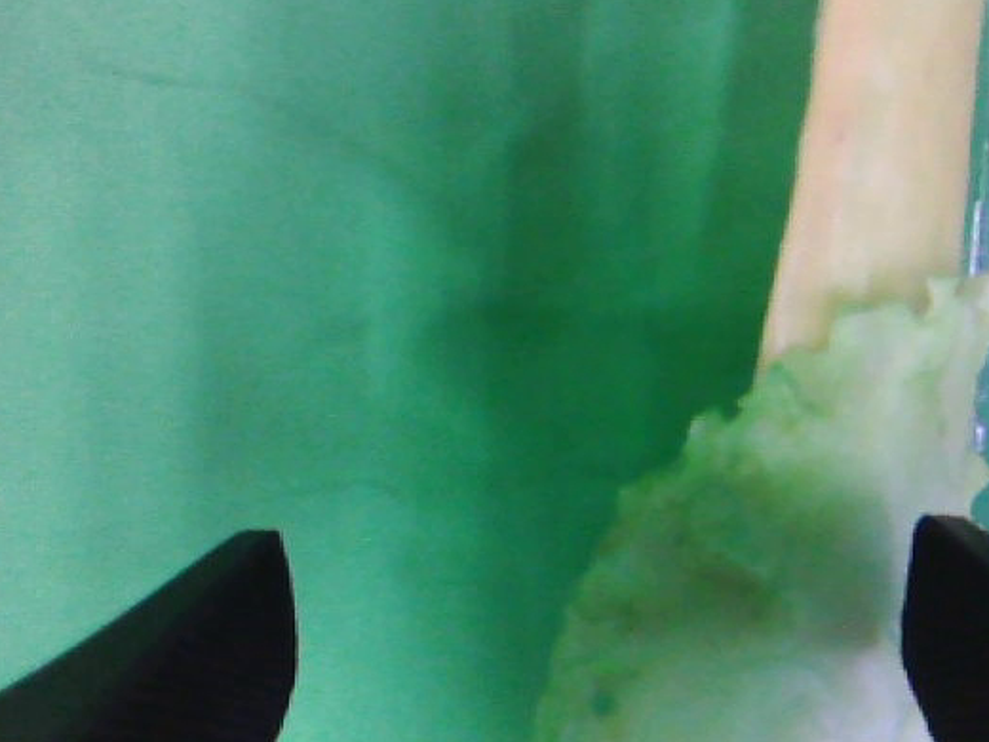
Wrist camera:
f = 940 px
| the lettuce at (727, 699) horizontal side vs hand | right |
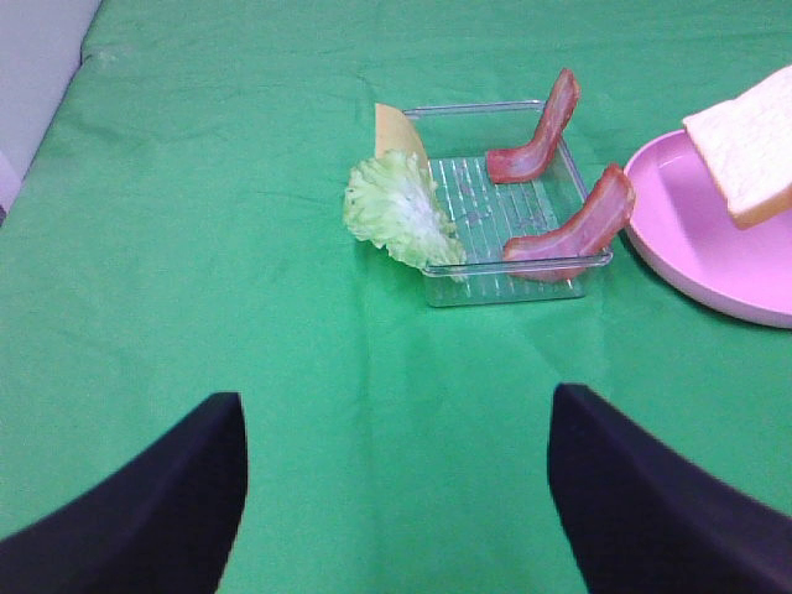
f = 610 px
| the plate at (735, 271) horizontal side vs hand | right |
